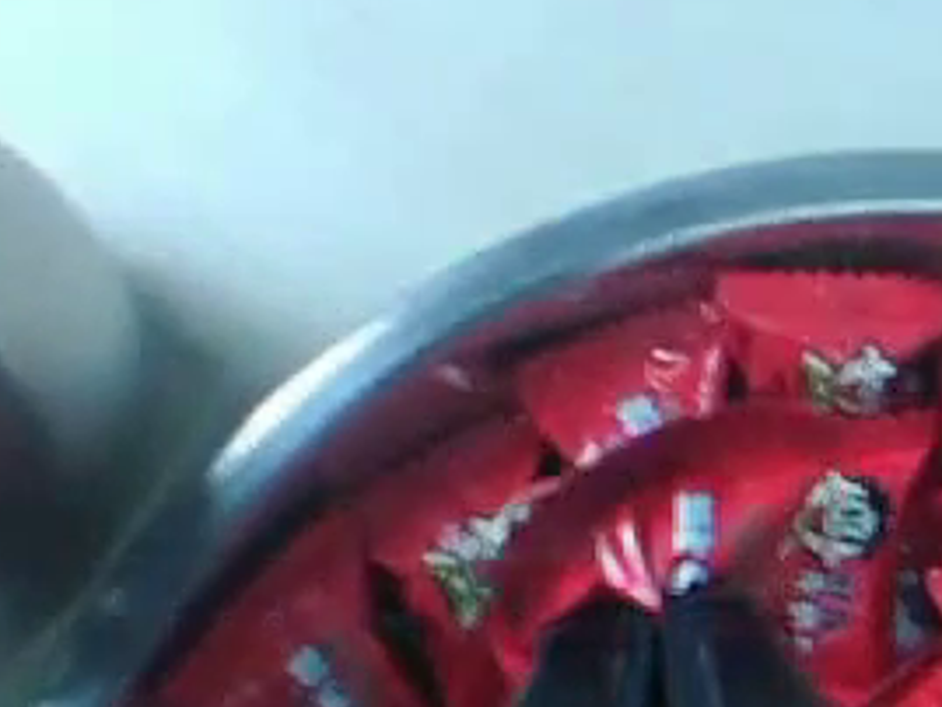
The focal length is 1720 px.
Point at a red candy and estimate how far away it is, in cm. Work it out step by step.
Position in the image: (838, 337)
Edges: (740, 344), (933, 344)
Span in pixels = 933 − 740 = 193 px
True span ≈ 2.4 cm
Distance = focal length × true span ÷ span in pixels = 1720 × 2.4 ÷ 193 = 21.4 cm
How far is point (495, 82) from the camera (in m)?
0.253
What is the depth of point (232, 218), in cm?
24.8
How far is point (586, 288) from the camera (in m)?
0.211
